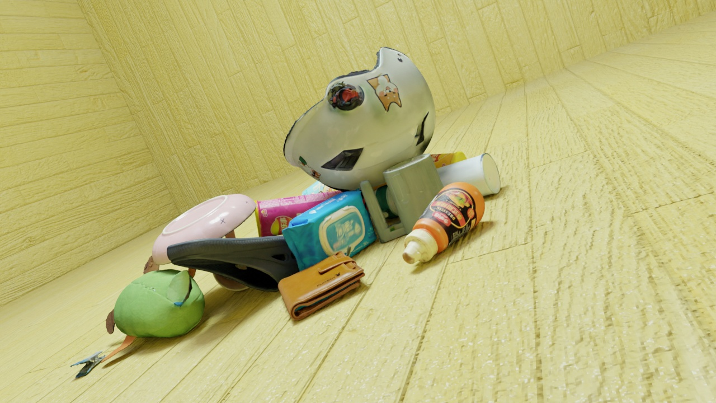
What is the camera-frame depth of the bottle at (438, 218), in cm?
66.1
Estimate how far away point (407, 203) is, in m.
0.751
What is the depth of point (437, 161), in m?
0.930
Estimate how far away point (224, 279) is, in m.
0.863
